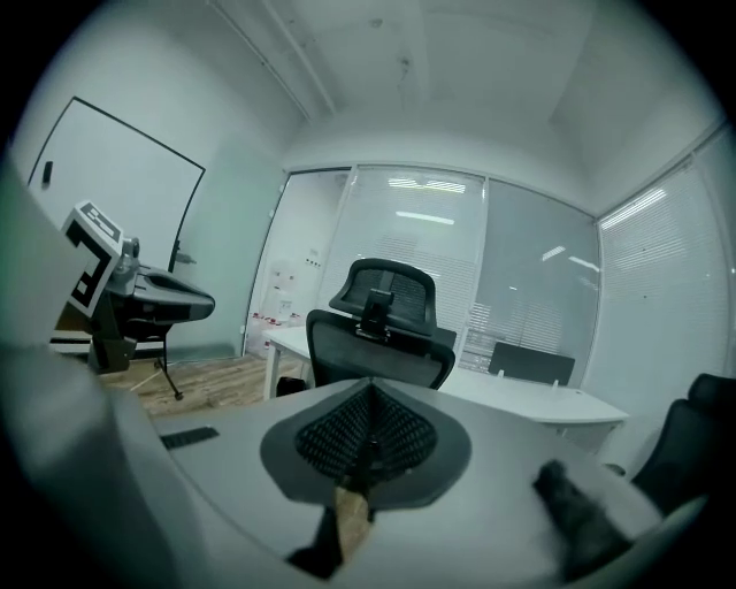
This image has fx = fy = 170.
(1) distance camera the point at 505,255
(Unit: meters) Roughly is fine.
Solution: 1.16 m.
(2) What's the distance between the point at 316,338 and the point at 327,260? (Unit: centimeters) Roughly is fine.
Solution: 111 cm.
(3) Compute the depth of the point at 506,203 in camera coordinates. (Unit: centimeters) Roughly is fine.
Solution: 118 cm.
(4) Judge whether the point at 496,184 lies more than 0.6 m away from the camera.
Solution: Yep.
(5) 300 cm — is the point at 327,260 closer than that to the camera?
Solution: Yep.
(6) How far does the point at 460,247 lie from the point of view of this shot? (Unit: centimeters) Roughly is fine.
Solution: 127 cm.
